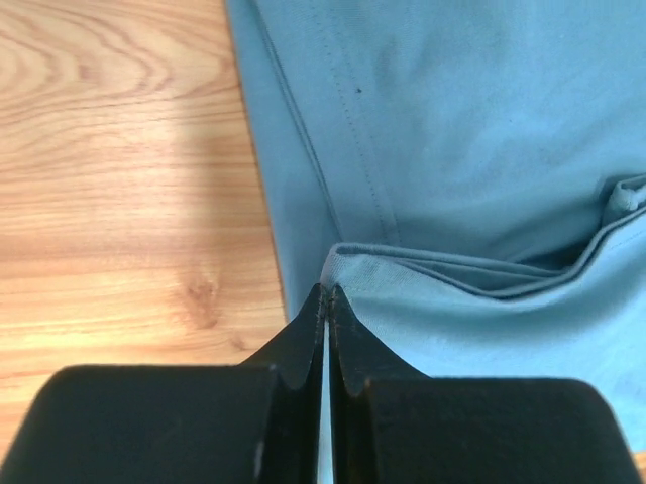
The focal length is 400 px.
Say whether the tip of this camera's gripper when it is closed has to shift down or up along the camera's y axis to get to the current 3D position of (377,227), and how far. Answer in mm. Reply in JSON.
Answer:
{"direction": "up", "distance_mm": 28}

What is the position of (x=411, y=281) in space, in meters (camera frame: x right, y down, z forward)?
(0.035, 0.016, 0.167)

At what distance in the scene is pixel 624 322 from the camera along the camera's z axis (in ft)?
0.650

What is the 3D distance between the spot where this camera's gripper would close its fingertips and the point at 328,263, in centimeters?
1.4

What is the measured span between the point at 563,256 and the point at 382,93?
0.117m

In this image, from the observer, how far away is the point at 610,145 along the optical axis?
0.168 meters

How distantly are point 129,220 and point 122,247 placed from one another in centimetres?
1.3

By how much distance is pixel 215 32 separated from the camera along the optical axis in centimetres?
13.4

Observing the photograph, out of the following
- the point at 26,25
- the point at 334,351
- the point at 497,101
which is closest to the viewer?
the point at 334,351

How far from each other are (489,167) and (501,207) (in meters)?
0.019

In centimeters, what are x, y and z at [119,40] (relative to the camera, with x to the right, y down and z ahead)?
(-7.0, -6.8, 12.9)

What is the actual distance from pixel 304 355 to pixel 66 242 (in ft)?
0.401

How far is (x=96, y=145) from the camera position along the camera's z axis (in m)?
0.141

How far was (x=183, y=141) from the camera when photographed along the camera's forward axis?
5.79 inches

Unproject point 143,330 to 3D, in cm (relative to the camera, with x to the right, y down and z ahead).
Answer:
(-8.5, 3.9, 17.8)

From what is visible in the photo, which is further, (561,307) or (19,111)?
(561,307)

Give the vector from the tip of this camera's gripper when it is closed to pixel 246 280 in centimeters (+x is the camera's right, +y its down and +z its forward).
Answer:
(-3.7, -0.4, 3.0)

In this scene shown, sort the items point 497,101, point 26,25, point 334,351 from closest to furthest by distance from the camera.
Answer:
1. point 334,351
2. point 26,25
3. point 497,101

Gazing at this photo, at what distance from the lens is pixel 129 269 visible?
0.164 m

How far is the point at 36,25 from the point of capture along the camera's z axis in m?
0.122

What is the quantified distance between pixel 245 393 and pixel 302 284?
0.146 metres

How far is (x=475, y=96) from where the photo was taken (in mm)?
147

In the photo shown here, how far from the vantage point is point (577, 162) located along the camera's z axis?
16.7 cm

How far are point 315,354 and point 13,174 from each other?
131 mm

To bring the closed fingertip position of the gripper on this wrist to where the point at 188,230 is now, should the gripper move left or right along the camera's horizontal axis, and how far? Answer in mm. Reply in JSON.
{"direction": "left", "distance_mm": 57}

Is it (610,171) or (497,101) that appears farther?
(610,171)
